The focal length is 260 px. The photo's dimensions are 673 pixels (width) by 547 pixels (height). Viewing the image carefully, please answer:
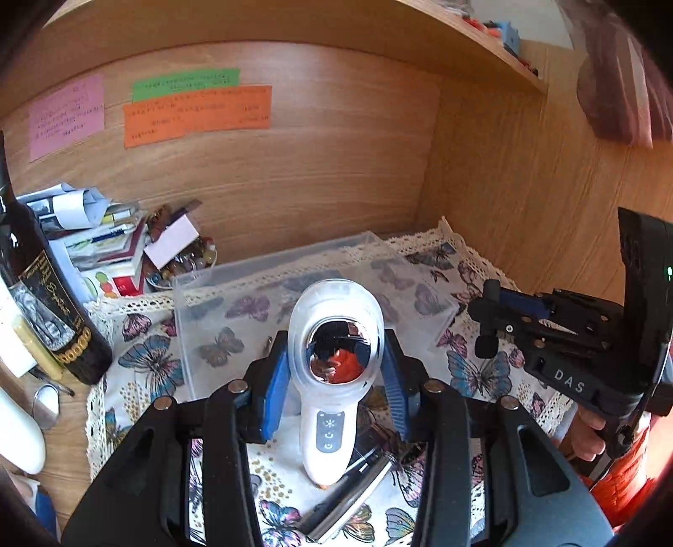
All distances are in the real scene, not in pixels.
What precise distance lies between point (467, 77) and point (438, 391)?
477 millimetres

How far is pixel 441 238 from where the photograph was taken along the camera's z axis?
1.533ft

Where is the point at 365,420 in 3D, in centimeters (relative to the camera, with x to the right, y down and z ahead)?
(2.7, 13.9, 21.2)

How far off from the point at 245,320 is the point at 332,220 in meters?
0.245

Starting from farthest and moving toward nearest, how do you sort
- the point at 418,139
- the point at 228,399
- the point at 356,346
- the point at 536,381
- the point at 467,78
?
the point at 418,139 > the point at 467,78 > the point at 536,381 > the point at 356,346 > the point at 228,399

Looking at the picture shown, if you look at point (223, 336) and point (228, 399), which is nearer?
point (228, 399)

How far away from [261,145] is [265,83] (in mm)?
92

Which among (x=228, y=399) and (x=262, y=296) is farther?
(x=262, y=296)

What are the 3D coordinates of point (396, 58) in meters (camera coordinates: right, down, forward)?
(0.096, -0.342, 0.302)

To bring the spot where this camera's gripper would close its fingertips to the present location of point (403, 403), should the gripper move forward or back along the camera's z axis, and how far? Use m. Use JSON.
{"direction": "back", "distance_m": 0.057}

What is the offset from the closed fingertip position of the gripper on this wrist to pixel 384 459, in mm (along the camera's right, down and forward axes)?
(40, 125, 44)

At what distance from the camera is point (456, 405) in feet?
0.212

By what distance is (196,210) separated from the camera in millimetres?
331

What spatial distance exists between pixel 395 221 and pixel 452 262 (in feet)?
0.504

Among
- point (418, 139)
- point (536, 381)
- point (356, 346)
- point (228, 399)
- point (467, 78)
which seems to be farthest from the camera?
point (418, 139)

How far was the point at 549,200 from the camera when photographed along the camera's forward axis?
267 mm

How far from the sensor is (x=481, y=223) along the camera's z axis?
1.288ft

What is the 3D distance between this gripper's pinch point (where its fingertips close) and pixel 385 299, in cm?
23.0

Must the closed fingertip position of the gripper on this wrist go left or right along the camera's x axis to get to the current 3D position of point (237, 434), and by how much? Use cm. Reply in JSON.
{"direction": "left", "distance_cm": 2.7}

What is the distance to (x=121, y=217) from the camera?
0.757 feet

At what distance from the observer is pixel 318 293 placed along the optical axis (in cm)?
11.4

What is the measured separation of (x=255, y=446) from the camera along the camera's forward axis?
0.584 feet

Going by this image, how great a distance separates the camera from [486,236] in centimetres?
38.8

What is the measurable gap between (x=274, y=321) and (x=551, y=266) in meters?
0.399

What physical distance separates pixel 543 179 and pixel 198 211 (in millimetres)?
507

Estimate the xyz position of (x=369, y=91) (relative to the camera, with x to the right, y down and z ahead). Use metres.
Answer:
(0.052, -0.286, 0.336)
